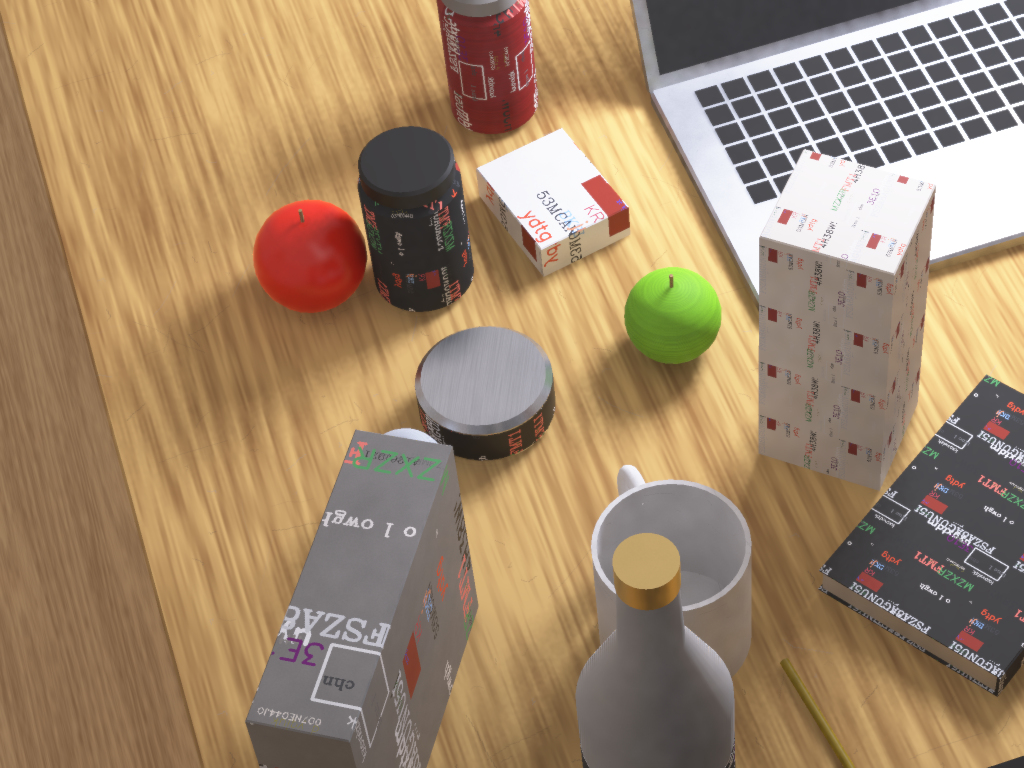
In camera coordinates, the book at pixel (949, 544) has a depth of 1.41 metres.
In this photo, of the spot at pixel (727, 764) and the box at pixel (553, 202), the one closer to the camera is the spot at pixel (727, 764).
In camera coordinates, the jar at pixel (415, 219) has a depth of 1.50 metres.
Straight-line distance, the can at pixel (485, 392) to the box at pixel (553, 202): 0.17 metres.
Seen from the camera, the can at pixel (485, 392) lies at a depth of 1.48 metres.
